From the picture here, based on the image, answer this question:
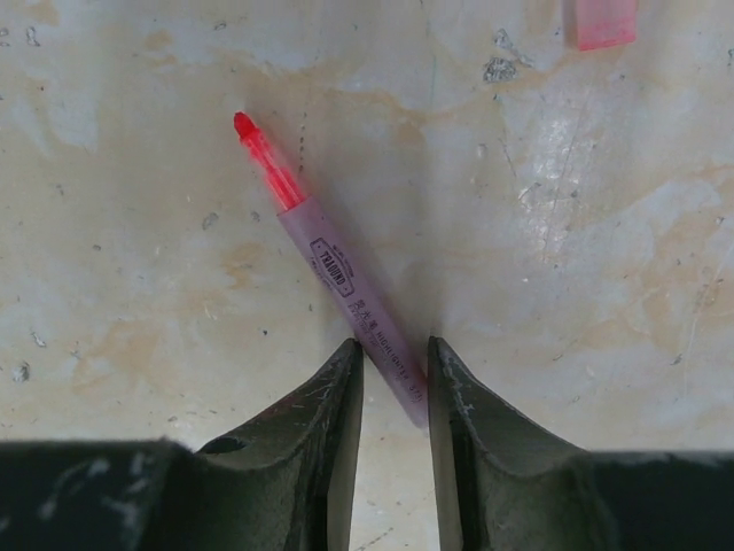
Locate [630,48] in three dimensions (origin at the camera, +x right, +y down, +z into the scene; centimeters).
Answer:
(6.3, -5.4, 11.3)

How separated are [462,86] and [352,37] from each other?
0.029 m

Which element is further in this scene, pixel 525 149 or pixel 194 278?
pixel 194 278

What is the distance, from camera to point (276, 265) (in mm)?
144

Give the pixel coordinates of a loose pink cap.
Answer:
(606, 21)

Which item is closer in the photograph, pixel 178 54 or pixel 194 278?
pixel 178 54

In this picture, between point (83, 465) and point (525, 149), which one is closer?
point (83, 465)

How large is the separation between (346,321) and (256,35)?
0.079m

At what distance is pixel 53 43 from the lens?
12.7 cm

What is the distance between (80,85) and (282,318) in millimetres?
79

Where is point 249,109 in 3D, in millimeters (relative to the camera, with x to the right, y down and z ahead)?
(-29, -42, 128)

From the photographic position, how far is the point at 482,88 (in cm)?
12.0

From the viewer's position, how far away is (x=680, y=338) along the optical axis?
0.140 m

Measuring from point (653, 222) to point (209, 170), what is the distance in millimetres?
120

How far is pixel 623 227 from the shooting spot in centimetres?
12.9

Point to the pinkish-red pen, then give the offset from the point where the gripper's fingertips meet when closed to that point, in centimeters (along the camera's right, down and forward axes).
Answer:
(323, 258), offset (-2.0, -2.6, -1.2)

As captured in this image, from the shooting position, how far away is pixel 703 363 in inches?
5.60

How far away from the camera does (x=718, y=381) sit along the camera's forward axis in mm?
144

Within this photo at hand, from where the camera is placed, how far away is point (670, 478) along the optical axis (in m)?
0.031
